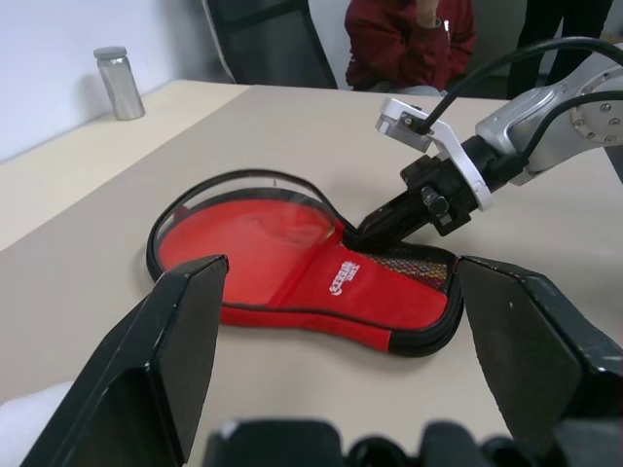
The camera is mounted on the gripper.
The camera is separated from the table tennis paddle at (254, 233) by 37.5 centimetres.
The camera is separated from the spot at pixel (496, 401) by 8.2 centimetres.
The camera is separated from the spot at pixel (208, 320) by 8.5 centimetres.
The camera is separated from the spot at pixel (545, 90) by 28.8 centimetres.
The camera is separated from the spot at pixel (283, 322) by 29.0 centimetres.
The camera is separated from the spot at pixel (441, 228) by 30.9 centimetres.
